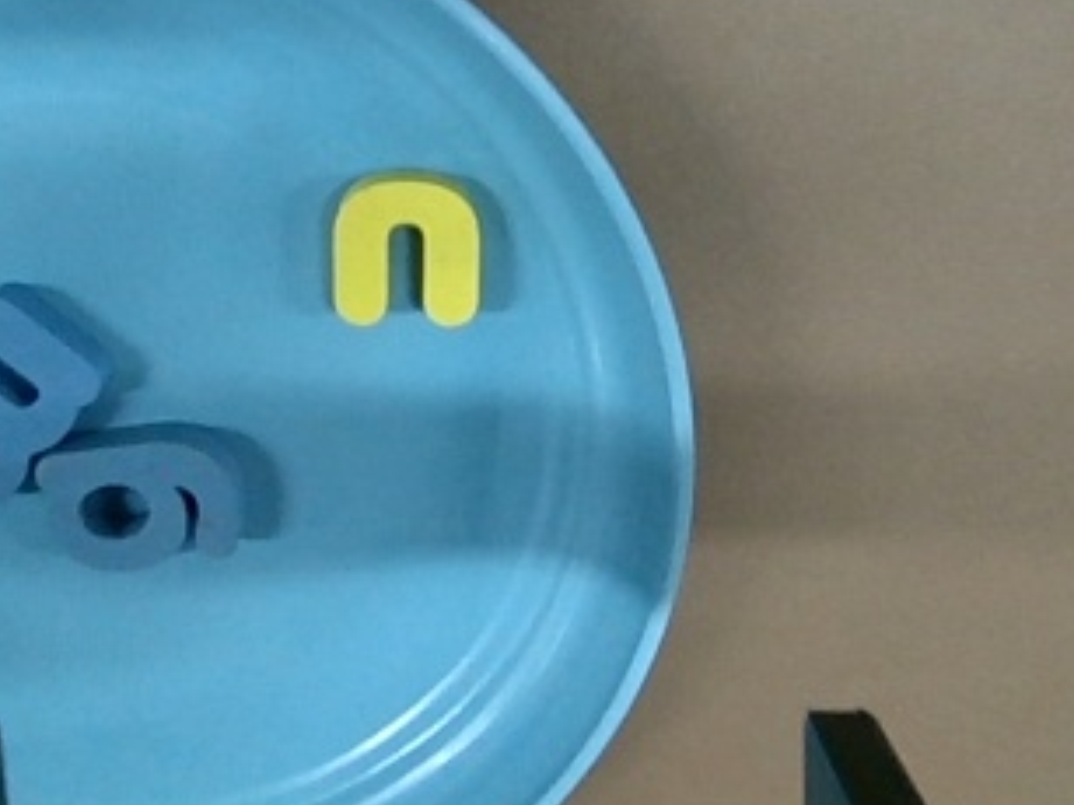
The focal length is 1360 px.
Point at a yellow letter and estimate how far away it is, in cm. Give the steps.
Pixel: (425, 201)
Edge pixels: (334, 250), (481, 250)
Size in pixels = 481 - 334 = 147 px
Physical size ≈ 2.3 cm
Depth = focal length * physical size / size in pixels = 1360 * 2.3 / 147 = 21.3 cm
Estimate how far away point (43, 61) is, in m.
0.210
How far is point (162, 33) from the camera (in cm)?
20.9
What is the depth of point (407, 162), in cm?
21.5
